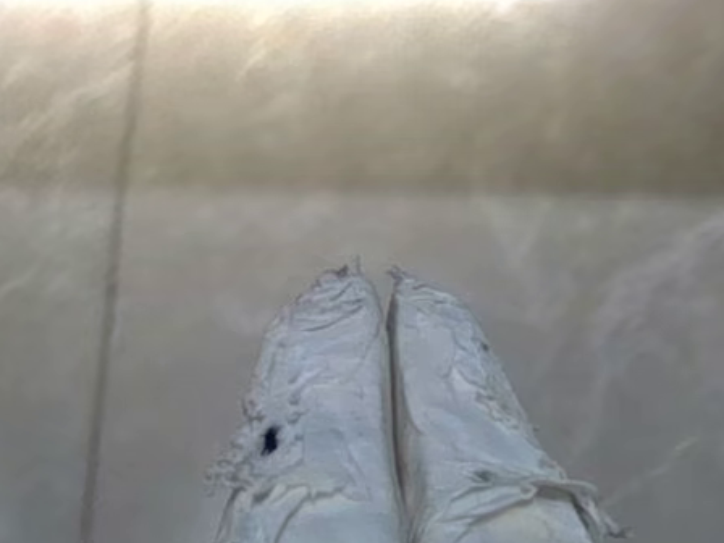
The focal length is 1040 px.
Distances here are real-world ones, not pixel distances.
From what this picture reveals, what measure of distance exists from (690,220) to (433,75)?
0.18 metres

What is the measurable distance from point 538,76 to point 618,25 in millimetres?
72

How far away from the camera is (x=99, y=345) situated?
1.864ft

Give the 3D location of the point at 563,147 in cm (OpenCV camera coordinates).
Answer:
(12.1, -7.2, 65.0)

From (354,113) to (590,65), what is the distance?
156 mm

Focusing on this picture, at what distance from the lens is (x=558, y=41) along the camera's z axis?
69.1 centimetres

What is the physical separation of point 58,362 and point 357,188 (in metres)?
0.20

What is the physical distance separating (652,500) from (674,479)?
0.02 metres

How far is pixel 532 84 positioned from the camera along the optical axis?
0.67 m

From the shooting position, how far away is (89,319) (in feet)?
1.89

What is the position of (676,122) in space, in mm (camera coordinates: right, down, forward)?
(193, -89, 666)

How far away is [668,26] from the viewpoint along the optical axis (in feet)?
2.31

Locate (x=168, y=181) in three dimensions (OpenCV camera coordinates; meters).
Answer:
(-0.112, -0.051, 0.616)

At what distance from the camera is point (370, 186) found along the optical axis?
62.2 cm

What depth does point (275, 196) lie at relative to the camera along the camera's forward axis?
61.4 cm

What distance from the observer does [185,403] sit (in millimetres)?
553

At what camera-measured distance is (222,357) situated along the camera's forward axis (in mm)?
566

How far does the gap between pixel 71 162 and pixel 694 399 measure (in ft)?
1.25
